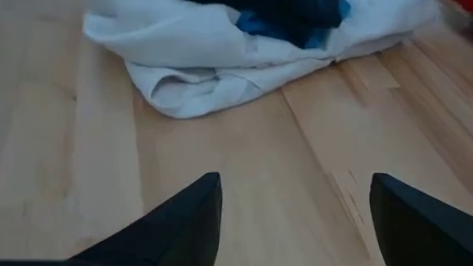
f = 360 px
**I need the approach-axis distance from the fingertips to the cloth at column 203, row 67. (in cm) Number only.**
21.8

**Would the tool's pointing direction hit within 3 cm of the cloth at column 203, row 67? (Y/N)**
N

